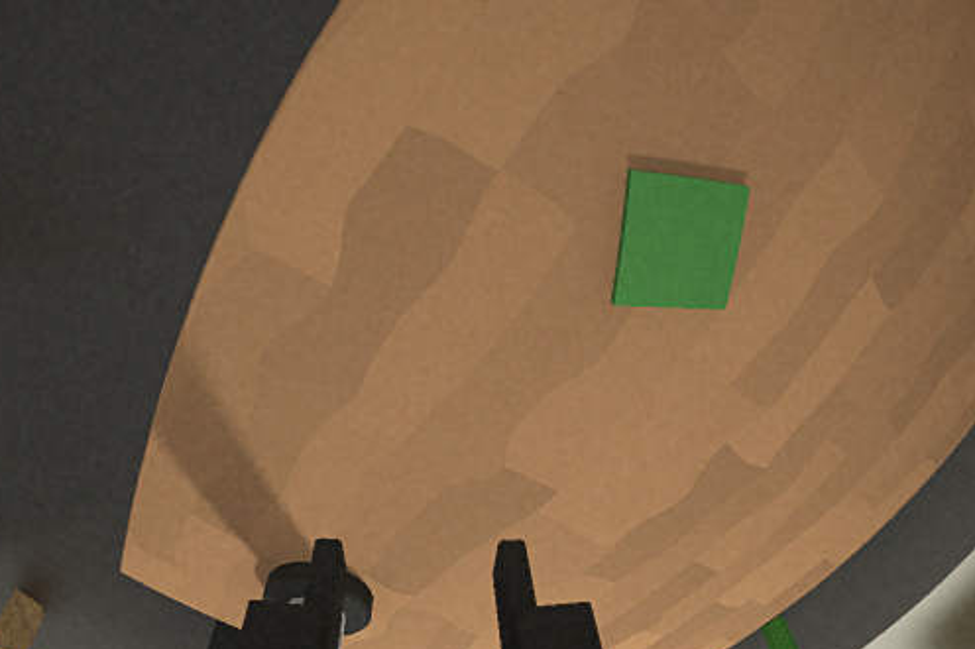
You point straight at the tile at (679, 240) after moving 12 cm to the right and 5 cm up.
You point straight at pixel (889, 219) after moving 29 cm to the right and 8 cm up.
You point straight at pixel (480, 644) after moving 5 cm to the right and 33 cm down.
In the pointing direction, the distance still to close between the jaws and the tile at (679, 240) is 13 cm.
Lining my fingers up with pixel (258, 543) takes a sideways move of 12 cm to the left.
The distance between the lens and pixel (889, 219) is 20 cm.
